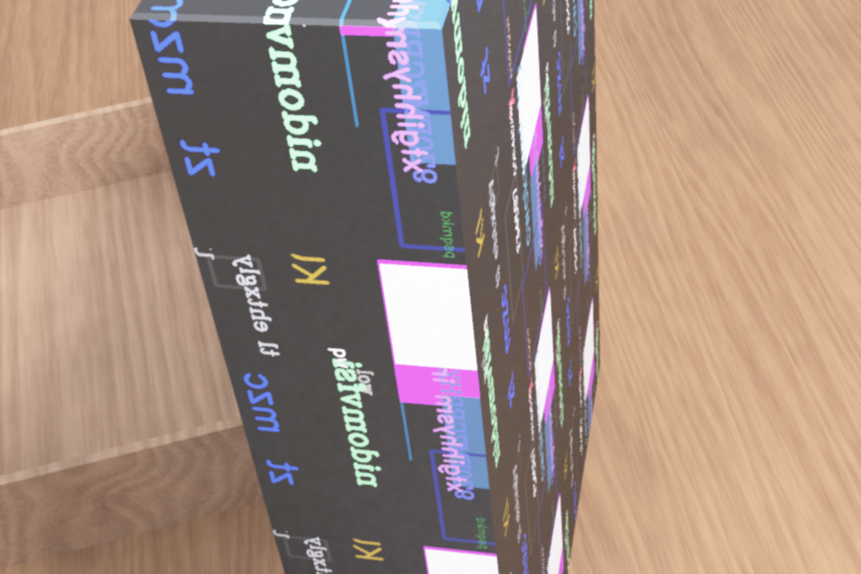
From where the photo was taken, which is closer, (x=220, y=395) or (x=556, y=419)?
(x=556, y=419)

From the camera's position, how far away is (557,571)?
44.8cm

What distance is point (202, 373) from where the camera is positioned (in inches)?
22.24

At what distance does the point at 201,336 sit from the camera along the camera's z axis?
0.580 meters

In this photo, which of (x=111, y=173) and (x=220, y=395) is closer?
(x=220, y=395)

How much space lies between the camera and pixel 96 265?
2.033 ft

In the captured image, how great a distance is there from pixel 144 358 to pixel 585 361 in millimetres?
190

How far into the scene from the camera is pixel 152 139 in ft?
2.133

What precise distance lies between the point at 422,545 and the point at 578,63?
0.517ft

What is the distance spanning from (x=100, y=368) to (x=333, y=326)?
0.320 metres

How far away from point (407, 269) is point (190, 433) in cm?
24.7

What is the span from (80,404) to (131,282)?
0.230 feet

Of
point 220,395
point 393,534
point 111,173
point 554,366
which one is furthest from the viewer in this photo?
point 111,173

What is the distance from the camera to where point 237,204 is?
257mm

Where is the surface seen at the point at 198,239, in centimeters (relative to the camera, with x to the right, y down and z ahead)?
(-4.4, -0.9, 26.5)

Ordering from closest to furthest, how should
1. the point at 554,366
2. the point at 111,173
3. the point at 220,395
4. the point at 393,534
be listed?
the point at 393,534 → the point at 554,366 → the point at 220,395 → the point at 111,173

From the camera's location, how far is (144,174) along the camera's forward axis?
662mm

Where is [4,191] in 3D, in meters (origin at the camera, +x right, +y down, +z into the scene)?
(-0.196, -0.044, 0.649)

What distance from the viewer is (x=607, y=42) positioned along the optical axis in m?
0.713

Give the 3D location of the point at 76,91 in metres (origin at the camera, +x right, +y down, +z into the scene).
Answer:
(-0.183, -0.101, 0.726)

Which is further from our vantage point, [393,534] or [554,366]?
[554,366]

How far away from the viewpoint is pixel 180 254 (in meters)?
0.620

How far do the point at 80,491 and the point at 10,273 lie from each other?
0.164 m
